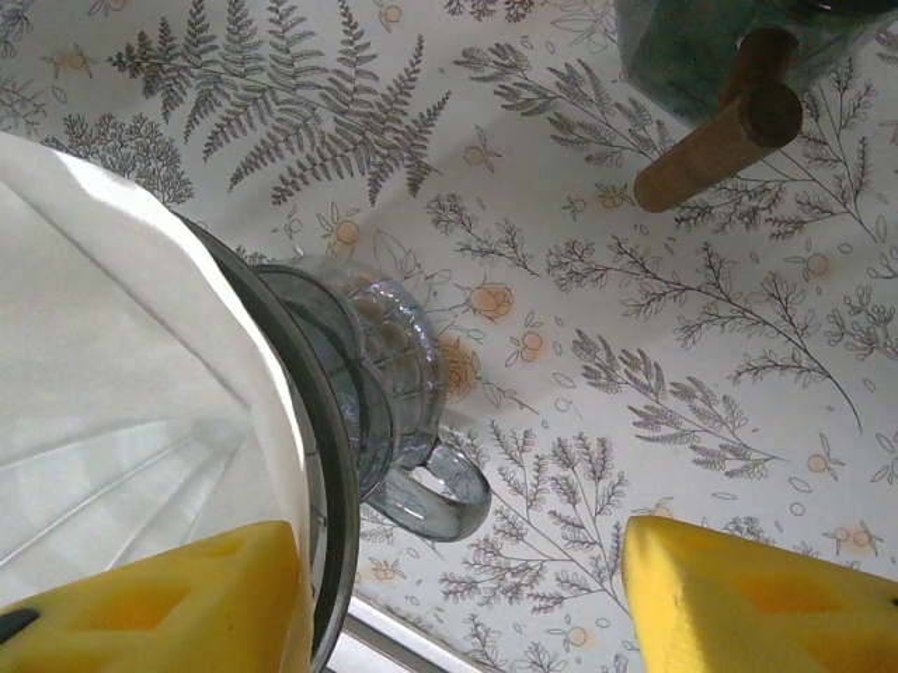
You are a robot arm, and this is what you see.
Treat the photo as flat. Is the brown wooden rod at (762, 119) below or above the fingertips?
above
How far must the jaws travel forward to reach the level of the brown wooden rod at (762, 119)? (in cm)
9.1
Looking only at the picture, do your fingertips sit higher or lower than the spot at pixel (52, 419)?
lower
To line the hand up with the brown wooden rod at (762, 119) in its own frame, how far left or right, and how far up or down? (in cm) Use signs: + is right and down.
[8.5, -6.3]
